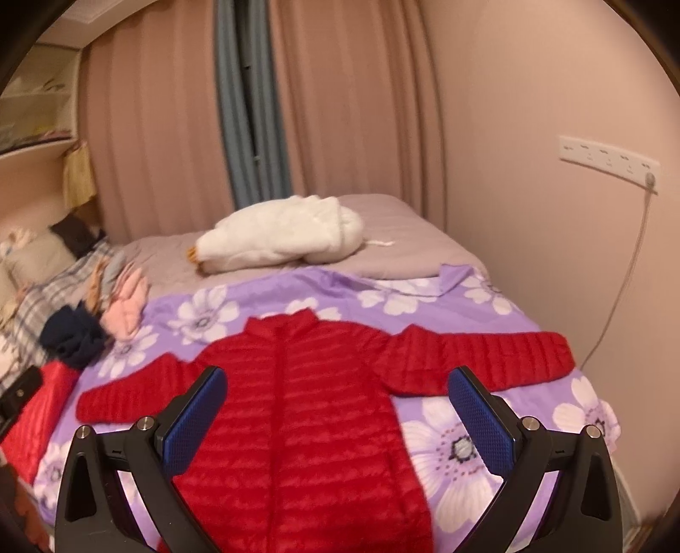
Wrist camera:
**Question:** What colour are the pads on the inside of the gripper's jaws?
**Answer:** Dark blue

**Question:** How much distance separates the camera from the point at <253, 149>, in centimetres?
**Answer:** 127.0

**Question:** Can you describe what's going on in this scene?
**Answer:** A robot gripper faces a bed in a bedroom, where a quilted jacket is laid out flat with its sleeves spread. Clothes are piled on the left, and a bulky white bundle rests further back on the bed. Long curtains hang behind the bed, and a row of sockets is mounted on the wall to the right.

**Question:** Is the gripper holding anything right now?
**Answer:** No, its jaws are open and empty.

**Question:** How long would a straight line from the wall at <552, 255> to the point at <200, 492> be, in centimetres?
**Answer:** 123.3

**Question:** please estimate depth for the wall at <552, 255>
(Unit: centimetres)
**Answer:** 76.0

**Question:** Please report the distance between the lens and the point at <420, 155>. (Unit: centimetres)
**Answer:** 138.6

